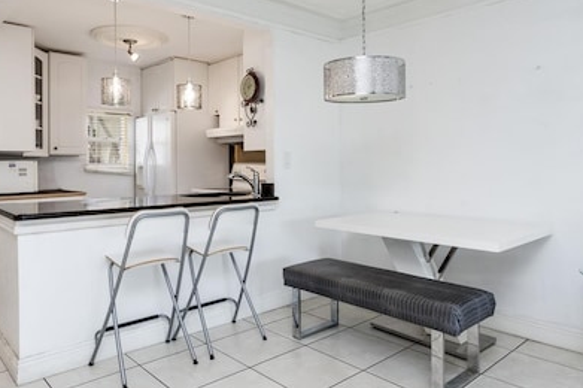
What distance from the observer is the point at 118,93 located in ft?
12.6

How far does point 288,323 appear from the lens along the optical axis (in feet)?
11.2

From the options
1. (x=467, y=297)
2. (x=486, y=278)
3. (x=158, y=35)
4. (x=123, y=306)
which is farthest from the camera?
(x=158, y=35)

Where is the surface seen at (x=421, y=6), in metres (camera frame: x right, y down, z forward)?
(1.02, -1.49, 3.54)

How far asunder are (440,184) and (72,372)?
282cm

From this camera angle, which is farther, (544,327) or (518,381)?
(544,327)

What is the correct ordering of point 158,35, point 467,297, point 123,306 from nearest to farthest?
1. point 467,297
2. point 123,306
3. point 158,35

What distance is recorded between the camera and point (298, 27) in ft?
12.4

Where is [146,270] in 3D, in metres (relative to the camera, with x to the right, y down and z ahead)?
(-0.97, 0.51, 2.98)

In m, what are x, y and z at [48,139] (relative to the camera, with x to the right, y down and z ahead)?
(-2.65, -0.60, 4.73)

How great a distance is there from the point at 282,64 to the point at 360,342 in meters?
2.22

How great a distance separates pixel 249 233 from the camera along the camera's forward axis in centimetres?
354

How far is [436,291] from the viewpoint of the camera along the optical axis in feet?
8.27

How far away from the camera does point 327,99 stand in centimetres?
239

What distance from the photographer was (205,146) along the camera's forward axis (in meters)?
5.45

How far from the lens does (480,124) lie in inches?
130

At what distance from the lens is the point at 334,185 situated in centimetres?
420

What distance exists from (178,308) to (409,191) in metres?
2.06

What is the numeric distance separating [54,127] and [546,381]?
4879 mm

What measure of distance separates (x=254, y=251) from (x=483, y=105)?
203cm

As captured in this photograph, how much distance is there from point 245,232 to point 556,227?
6.99ft

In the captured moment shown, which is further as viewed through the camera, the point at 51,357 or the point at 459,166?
the point at 459,166
